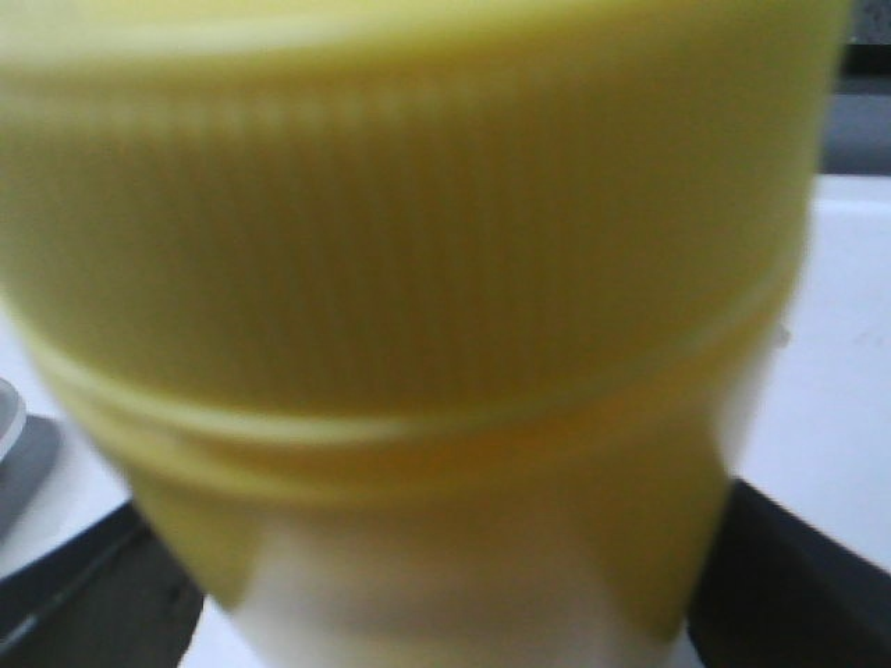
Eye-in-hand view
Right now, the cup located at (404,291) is 3.9 centimetres from the gripper tips.
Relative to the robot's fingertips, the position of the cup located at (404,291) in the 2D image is higher.
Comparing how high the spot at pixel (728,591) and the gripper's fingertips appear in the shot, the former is lower.
